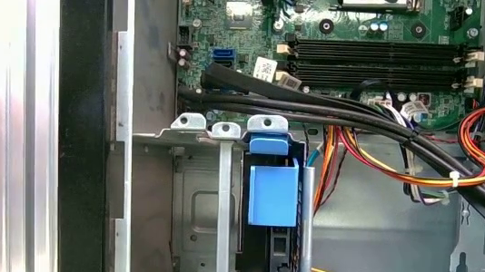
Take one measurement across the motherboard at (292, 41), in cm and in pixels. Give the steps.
Physical size ≈ 24.5 cm
Endpoints: (178, 41), (479, 41)
Size in pixels = 479 - 178 = 301 px
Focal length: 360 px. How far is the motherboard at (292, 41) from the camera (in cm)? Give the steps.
Distance from the camera = focal length * physical size / size in pixels = 360 * 24.5 / 301 = 29.3 cm
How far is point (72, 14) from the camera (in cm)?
13.7
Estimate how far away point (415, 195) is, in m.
0.258
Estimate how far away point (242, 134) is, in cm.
15.8
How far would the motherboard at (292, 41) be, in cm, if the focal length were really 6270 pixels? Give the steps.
Distance from the camera = focal length * physical size / size in pixels = 6270 * 24.5 / 301 = 510.3 cm
